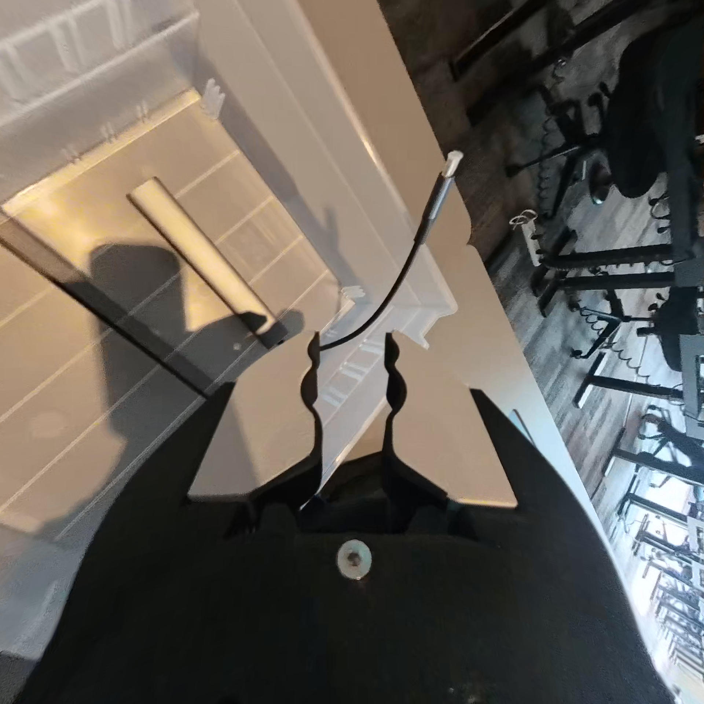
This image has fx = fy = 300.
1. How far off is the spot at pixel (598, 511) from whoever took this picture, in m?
3.08
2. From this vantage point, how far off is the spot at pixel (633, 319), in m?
2.06
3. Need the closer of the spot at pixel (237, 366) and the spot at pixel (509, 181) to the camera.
spot at pixel (237, 366)
